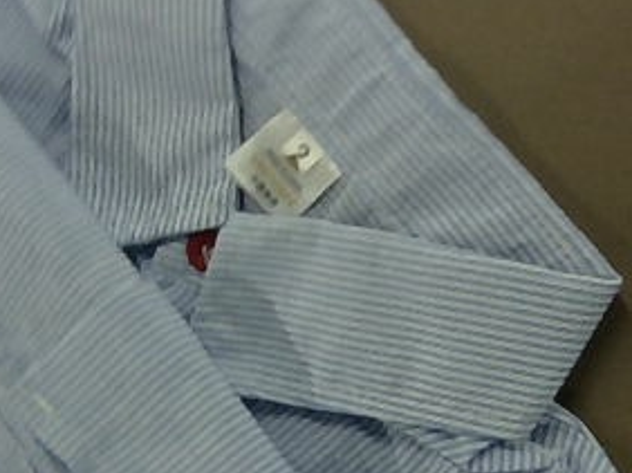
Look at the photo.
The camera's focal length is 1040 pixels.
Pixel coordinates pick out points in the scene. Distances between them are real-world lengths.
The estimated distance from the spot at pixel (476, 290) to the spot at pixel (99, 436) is 12 cm.
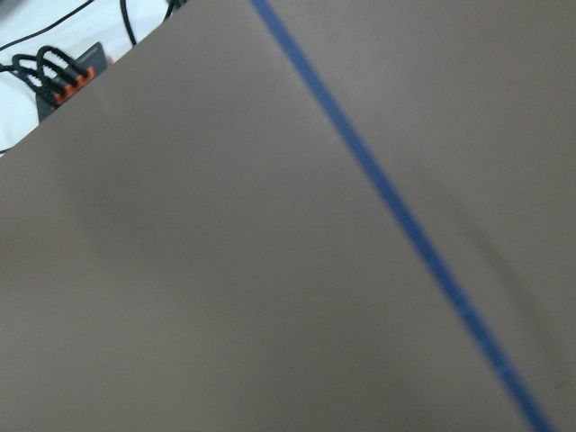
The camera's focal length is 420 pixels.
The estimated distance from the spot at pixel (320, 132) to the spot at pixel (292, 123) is 2 cm.
